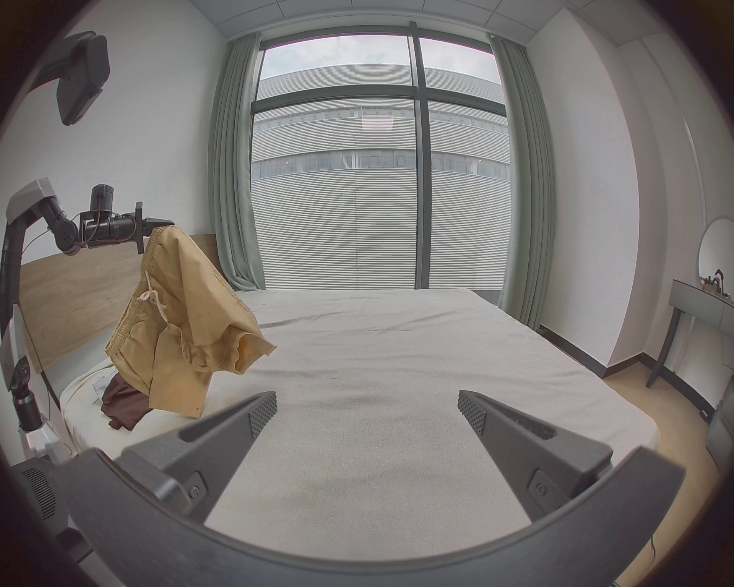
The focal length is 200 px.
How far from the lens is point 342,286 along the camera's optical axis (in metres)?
1.633

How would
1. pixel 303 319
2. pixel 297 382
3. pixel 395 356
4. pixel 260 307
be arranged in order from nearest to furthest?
pixel 297 382
pixel 395 356
pixel 303 319
pixel 260 307

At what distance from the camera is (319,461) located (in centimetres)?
29.3

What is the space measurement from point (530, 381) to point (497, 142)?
1.815 meters

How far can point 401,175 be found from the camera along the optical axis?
1417 mm

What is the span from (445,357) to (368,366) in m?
0.258

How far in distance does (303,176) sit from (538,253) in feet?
6.575

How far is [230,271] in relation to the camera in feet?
4.413

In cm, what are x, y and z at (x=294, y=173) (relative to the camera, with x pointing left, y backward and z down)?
(57.9, -137.2, -96.1)

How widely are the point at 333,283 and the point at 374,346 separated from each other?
100.4 centimetres

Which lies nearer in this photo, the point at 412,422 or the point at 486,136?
the point at 412,422

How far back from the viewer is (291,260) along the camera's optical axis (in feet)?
5.111

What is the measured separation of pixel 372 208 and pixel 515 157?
4.093 feet

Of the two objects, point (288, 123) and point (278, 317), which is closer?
point (278, 317)

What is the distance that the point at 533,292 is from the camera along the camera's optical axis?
1.369 m

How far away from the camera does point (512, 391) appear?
421 millimetres

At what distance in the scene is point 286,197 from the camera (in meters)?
1.422

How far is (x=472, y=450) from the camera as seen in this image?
28.8 cm

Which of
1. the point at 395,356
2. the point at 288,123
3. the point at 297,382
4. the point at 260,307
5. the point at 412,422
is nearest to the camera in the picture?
the point at 412,422

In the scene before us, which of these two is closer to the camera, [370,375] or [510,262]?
[370,375]

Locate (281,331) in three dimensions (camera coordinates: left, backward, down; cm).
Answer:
(37.0, -80.5, 16.1)

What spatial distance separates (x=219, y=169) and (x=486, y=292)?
2.376 metres

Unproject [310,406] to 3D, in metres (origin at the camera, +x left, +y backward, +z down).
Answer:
(0.135, -0.429, 0.272)
